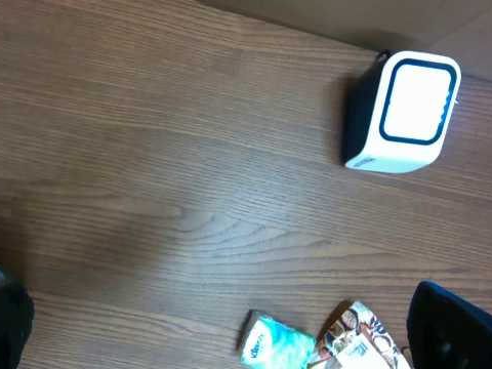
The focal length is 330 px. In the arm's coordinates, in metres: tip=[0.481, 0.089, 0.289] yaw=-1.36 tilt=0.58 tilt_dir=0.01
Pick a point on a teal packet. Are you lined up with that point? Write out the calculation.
Teal packet: pixel (276, 347)
Where the gripper would land: (167, 241)
Offset right in the picture ≈ 0.120 m
Offset up in the picture ≈ -0.113 m
Picture right, in the arm's axes = (cos(yaw), sin(yaw)) = (cos(-1.36), sin(-1.36)) = (0.209, -0.978)
Picture up, in the arm's axes = (-sin(yaw), cos(yaw)) = (0.978, 0.209)
Move = offset right × picture right + offset up × picture up = 0.120 × (0.209, -0.978) + (-0.113) × (0.978, 0.209) = (-0.085, -0.141) m
Goal = tip + move = (0.481, 0.089) + (-0.085, -0.141) = (0.396, -0.052) m
Distance to move = √((-0.085)² + (-0.141)²) = 0.165 m
Lined up (within 0.02 m)? 0.165 ≥ 0.02, so no
